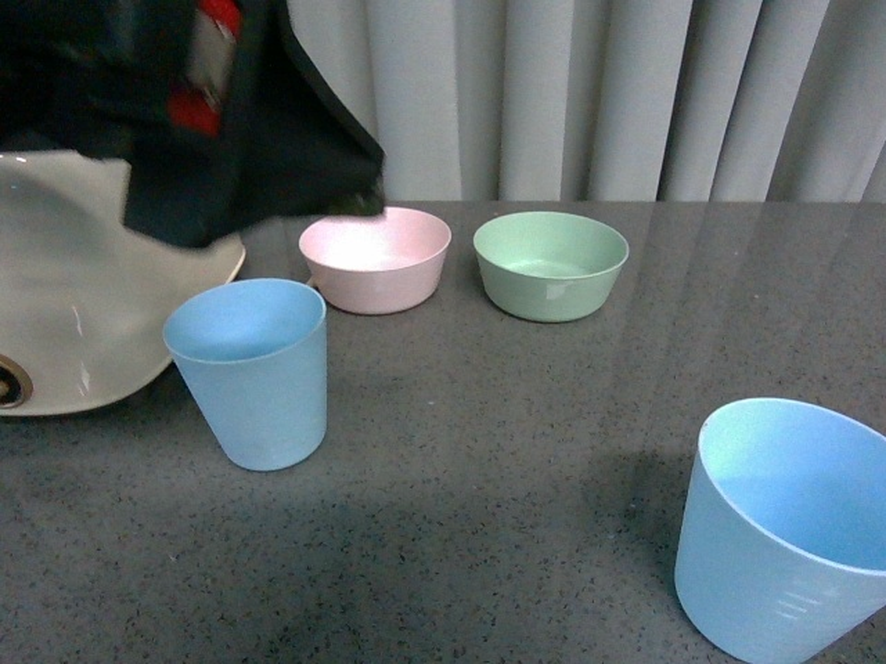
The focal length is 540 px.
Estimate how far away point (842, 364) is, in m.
0.373
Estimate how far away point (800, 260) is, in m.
0.504
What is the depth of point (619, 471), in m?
0.294
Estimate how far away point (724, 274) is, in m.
0.474
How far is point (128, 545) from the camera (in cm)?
25.5
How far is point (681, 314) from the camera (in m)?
0.426
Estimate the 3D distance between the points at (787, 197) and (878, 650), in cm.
59.1
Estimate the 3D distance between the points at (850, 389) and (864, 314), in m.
0.111
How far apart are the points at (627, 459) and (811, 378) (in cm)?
16.0
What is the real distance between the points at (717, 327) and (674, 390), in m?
0.093
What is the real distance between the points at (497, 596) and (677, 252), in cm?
40.1
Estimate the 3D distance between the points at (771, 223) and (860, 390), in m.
0.292
